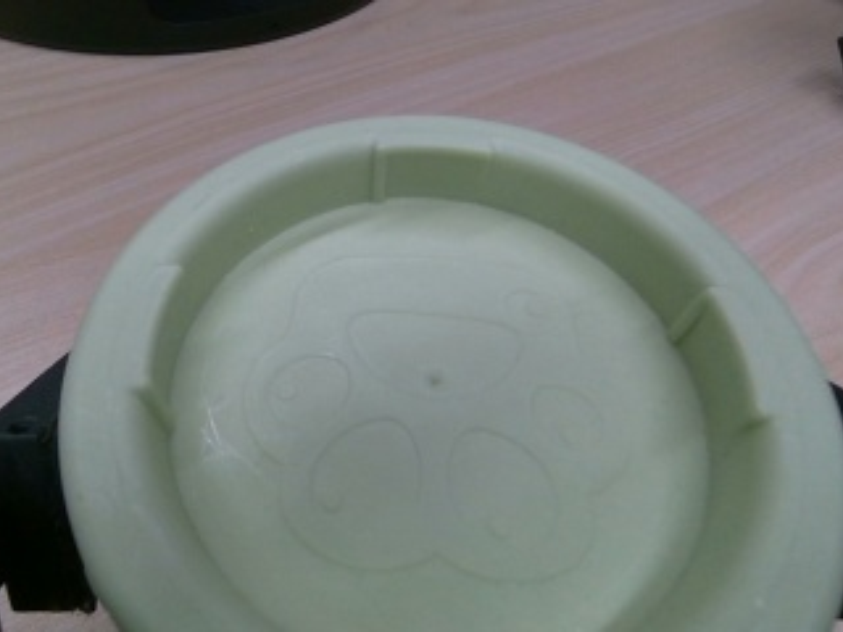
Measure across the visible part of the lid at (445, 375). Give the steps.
Actual span ≈ 8.9 cm
Opposite edges: (69, 375), (823, 375)
Span in pixels = 823 - 69 = 754 px
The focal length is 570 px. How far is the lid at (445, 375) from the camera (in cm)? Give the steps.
Depth = focal length · actual span / span in pixels = 570 · 8.9 / 754 = 6.7 cm
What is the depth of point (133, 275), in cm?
7.4
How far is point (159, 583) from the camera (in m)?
0.053
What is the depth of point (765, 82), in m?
0.229
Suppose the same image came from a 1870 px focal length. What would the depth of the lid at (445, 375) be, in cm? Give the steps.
Depth = focal length · actual span / span in pixels = 1870 · 8.9 / 754 = 22.1 cm
